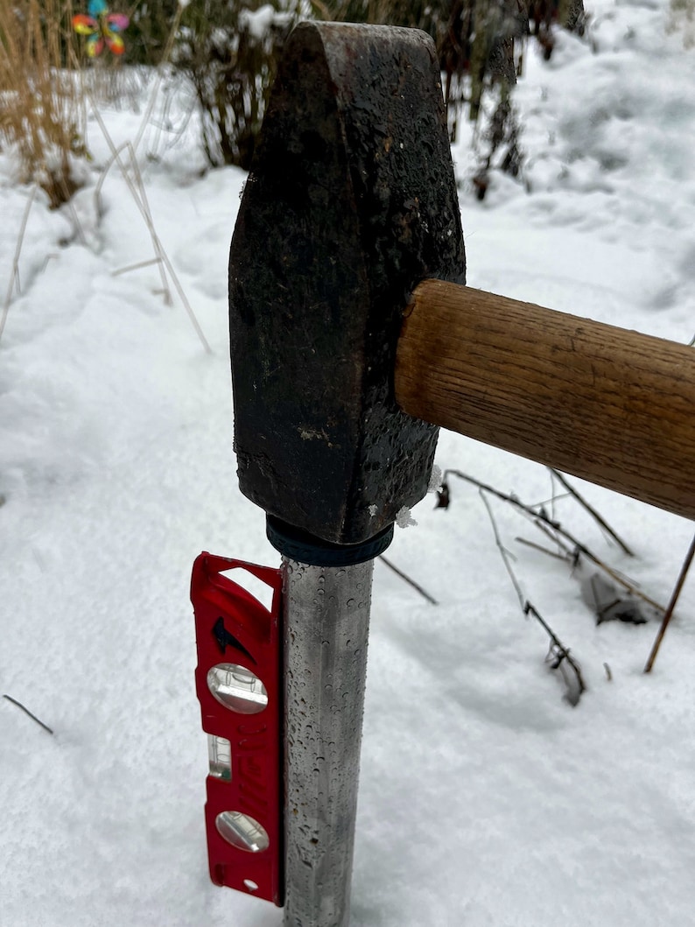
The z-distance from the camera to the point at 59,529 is 30.9 inches.
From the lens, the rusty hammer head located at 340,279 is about 14.7 inches away.
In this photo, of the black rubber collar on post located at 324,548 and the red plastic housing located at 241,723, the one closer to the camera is the black rubber collar on post.
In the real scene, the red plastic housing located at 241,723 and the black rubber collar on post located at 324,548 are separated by 5.7 inches, point to point.
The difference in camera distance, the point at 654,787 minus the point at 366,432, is 8.6 inches.
